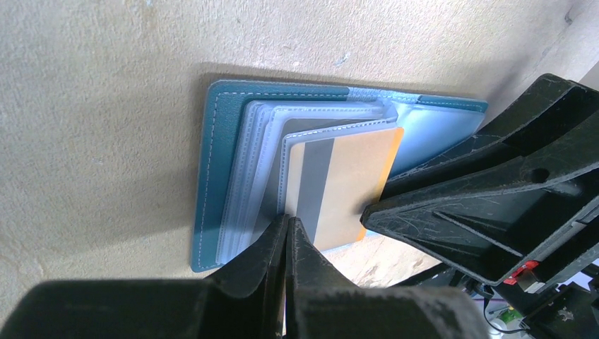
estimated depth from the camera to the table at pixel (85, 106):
3.6 in
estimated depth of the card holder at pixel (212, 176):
4.8 in
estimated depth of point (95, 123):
3.7 in
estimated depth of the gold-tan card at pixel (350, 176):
5.8 in
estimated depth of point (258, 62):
4.2 in
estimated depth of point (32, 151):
3.6 in
